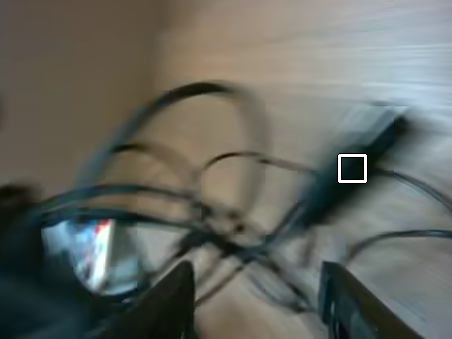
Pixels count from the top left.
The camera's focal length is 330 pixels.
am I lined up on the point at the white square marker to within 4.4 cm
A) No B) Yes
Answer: A
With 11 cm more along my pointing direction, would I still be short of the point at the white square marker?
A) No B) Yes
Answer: B
